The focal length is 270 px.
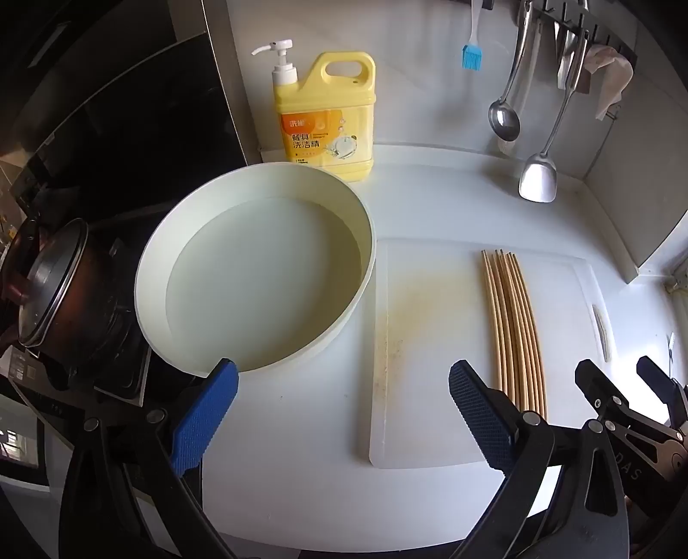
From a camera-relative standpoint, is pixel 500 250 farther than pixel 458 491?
Yes

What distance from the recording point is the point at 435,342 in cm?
27.0

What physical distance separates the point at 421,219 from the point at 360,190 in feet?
0.362

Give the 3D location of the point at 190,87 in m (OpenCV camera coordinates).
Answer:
(-0.215, -0.279, 0.240)

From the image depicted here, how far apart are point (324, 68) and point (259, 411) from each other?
1.394 ft

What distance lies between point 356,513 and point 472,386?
0.719 ft

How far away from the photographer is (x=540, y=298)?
0.944 ft

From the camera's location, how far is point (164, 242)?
0.298m

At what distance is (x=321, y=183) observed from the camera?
32.9 cm

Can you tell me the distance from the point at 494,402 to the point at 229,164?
1.488ft

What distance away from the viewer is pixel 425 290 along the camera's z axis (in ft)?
0.990

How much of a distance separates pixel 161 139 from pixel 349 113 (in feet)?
1.008

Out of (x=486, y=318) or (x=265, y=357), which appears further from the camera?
(x=486, y=318)

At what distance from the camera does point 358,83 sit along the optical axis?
27.2cm

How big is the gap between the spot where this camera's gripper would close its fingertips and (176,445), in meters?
0.091

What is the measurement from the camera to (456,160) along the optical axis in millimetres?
431

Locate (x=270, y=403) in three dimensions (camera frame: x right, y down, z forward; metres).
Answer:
(-0.079, 0.124, 0.255)

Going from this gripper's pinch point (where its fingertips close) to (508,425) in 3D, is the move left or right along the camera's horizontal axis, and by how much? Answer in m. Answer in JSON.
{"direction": "right", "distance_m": 0.049}

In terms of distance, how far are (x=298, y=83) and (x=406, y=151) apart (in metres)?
0.238

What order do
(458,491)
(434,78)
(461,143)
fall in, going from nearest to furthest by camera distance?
(458,491)
(434,78)
(461,143)

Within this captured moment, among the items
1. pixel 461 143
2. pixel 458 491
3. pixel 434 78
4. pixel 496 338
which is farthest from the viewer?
pixel 461 143

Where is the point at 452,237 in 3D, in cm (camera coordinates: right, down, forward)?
(15.6, -7.3, 35.4)

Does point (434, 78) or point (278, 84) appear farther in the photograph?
point (434, 78)

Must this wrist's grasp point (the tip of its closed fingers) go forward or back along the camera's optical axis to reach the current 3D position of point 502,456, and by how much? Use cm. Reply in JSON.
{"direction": "back", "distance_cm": 7.4}

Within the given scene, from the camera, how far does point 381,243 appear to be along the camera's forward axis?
340mm

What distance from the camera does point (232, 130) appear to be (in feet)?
1.045

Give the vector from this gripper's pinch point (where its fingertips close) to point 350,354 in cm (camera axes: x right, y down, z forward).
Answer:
(0.7, 3.8, 14.8)
